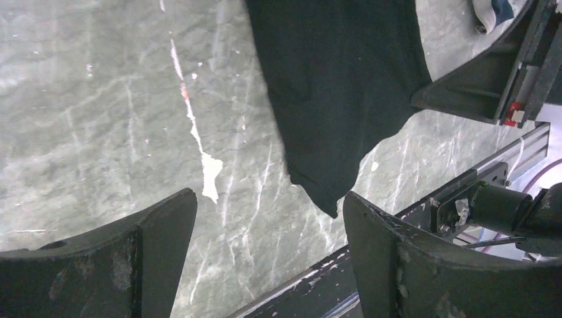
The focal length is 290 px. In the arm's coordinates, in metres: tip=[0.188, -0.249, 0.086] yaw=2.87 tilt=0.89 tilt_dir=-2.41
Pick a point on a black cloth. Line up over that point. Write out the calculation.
Black cloth: at (338, 46)
Spot straight below the gripper: (215, 169)
Offset right in the image ≈ 0.104 m
Offset up in the image ≈ 0.096 m
Image right, in the arm's axes = (cos(yaw), sin(yaw)) = (cos(2.87), sin(2.87)) = (-0.963, 0.268)
Image up, in the arm's axes = (-sin(yaw), cos(yaw)) = (-0.268, -0.963)
Move = offset right × image right + offset up × image up = 0.104 × (-0.963, 0.268) + 0.096 × (-0.268, -0.963) = (-0.126, -0.065) m
New position = tip + move = (0.188, -0.249) + (-0.126, -0.065) = (0.062, -0.314) m
Distance to move = √((-0.126)² + (-0.065)²) = 0.142 m
Lined up before the move (within 0.02 m)? 0.142 ≥ 0.02, so no
